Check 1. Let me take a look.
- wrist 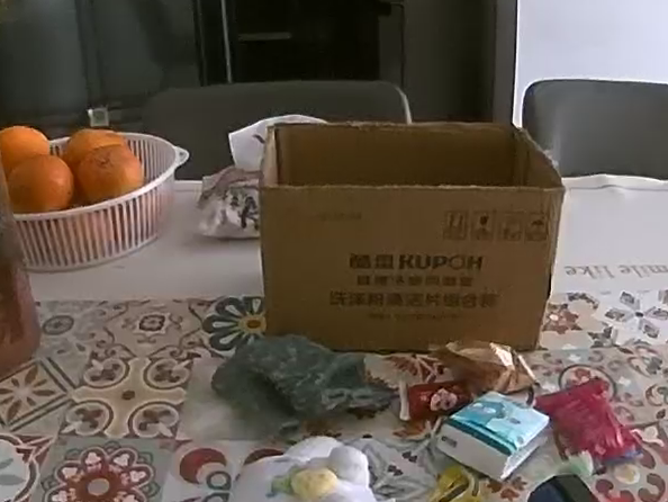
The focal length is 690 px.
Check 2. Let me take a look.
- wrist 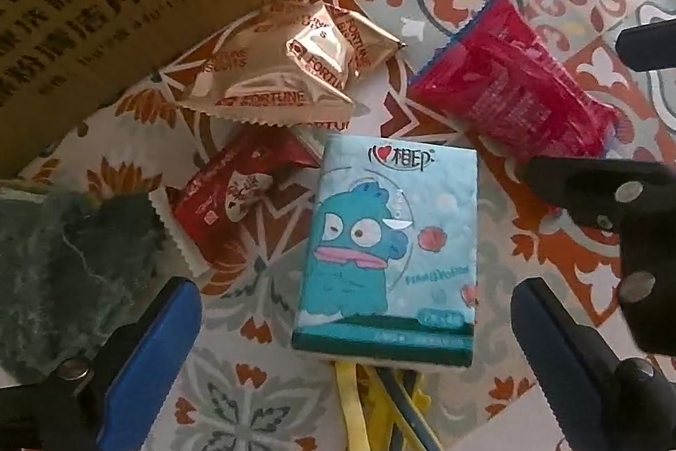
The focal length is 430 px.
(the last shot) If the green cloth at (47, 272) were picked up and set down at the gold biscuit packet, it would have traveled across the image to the right.
